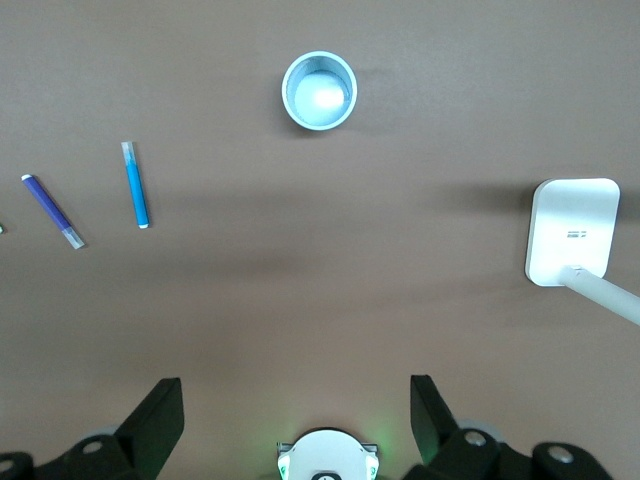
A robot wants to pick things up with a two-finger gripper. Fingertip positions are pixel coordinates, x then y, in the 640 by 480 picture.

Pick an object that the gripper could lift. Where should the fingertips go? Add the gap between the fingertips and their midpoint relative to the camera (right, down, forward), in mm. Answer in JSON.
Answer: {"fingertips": [[339, 85], [360, 76]], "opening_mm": 28, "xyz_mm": [35, -201, 483]}

